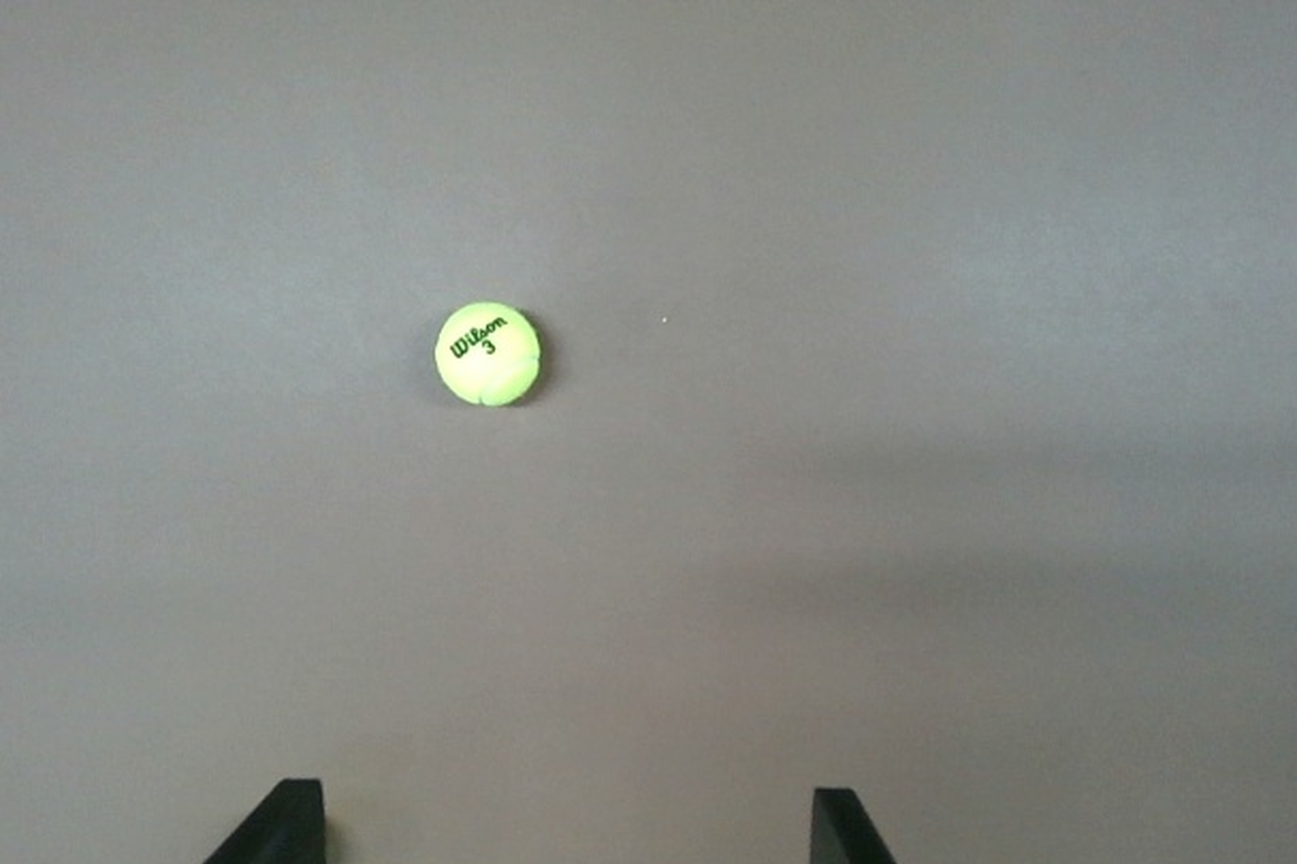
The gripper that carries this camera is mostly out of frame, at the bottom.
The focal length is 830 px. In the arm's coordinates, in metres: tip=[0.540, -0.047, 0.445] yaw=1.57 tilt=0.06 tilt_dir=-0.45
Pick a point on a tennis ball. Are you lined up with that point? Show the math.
Tennis ball: pixel (489, 342)
Going straight down, the gripper lands at: (624, 517)
Offset right in the image ≈ -0.083 m
Offset up in the image ≈ 0.124 m
Image right, in the arm's axes = (cos(yaw), sin(yaw)) = (cos(1.57), sin(1.57)) = (0.001, 1.000)
Image up, in the arm's axes = (-sin(yaw), cos(yaw)) = (-1.000, 0.001)
Move = offset right * image right + offset up * image up = -0.083 * (0.001, 1.000) + 0.124 * (-1.000, 0.001) = (-0.124, -0.083) m
Goal = tip + move = (0.540, -0.047) + (-0.124, -0.083) = (0.416, -0.130) m
Length of the move = sqrt((-0.124)^2 + (-0.083)^2) = 0.149 m
Lined up (within 0.02 m)? 0.149 >= 0.02, so no
